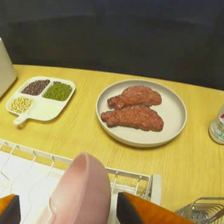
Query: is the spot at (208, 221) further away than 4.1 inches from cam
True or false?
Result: True
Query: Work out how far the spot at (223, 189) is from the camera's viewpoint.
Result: Approximately 12.0 inches.
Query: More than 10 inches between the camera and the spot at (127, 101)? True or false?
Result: True
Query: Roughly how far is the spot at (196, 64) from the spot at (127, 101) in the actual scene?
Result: Somewhere around 10.2 inches.
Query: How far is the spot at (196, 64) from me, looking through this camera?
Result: I'd estimate 21.2 inches.
